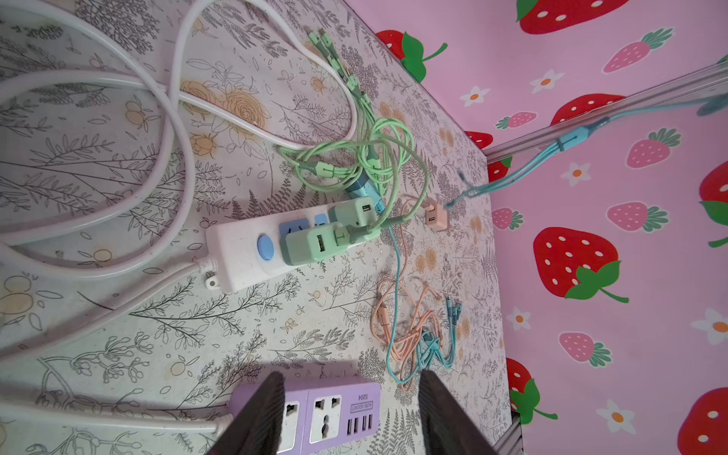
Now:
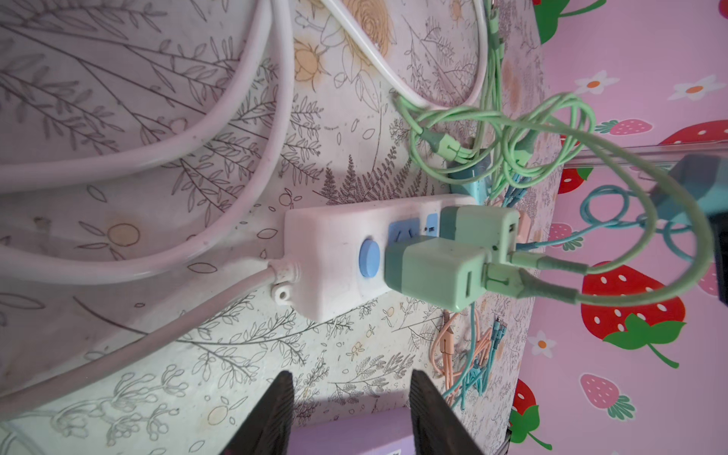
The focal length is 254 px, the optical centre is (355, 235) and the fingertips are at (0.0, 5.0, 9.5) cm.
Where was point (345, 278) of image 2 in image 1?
[247, 260]
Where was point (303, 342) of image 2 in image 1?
[238, 318]
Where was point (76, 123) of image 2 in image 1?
[73, 202]
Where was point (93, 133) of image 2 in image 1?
[81, 206]
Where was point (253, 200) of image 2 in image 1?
[179, 227]
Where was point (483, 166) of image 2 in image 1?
[364, 176]
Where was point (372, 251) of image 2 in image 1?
[265, 242]
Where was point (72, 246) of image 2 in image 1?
[75, 264]
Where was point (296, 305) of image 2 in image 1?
[222, 287]
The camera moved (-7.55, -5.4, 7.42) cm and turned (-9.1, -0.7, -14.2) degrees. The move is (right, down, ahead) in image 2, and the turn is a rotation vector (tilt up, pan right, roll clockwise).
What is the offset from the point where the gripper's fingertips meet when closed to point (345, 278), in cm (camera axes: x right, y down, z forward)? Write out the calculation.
Match in image 1: (247, 260)
Lens distortion: small
Without the rotation = (247, 260) rotated by (9.1, 0.7, 14.2) degrees = (252, 193)
Shift in x = 252 - 345 = -93 px
Pixels from centre = 252 - 355 = -103 px
Depth = (focal length × move right - pixels from centre × move ahead) / shift = (254 × (-7.55) - (-103) × 7.42) / (-93) = (-1917.7 - (-764.26)) / (-93) = -1153.44 / (-93) = 12.4 cm
Right of the camera = (x - centre x) × depth / focal length = (345 - 355) × 12.4 / 254 = -0.5 cm
Down from the camera = (y - centre y) × depth / focal length = (278 - 235) × 12.4 / 254 = 2.1 cm
Offset = (right, down, depth) - fingertips = (-0.5, 2.1, 12.4) - (0.0, 5.0, 9.5) = (-0.5, -2.9, 2.9) cm
Between the fingers? no
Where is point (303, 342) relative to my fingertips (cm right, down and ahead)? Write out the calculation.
Match in image 1: (238, 318)
Lens distortion: small
Without the rotation = (238, 318) rotated by (9.1, 0.7, 14.2) degrees = (234, 246)
Shift in y = 246 - 342 = -96 px
Pixels from centre = 246 - 235 = 11 px
Depth = (focal length × move down - pixels from centre × move ahead) / shift = (254 × (-5.4) - 11 × 7.42) / (-96) = (-1371.6 - 81.62) / (-96) = -1453.22 / (-96) = 15.1 cm
Right of the camera ≈ -3.1 cm
Down from the camera ≈ 5.9 cm
Offset = (right, down, depth) - fingertips = (-3.1, 5.9, 15.1) - (0.0, 5.0, 9.5) = (-3.1, 0.9, 5.6) cm
Between the fingers? no
